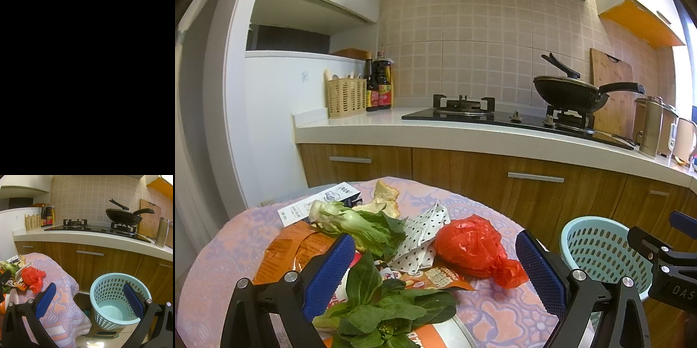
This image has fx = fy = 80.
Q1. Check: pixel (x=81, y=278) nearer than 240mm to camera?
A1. no

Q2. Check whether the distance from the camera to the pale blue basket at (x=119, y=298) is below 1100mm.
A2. yes

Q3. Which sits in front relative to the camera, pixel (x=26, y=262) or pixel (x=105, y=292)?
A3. pixel (x=26, y=262)

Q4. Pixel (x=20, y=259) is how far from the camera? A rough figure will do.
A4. around 273mm

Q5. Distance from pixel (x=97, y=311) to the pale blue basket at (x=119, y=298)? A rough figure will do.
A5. around 283mm

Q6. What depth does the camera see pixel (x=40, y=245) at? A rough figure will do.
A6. around 471mm

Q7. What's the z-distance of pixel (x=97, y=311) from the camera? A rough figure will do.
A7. around 216mm

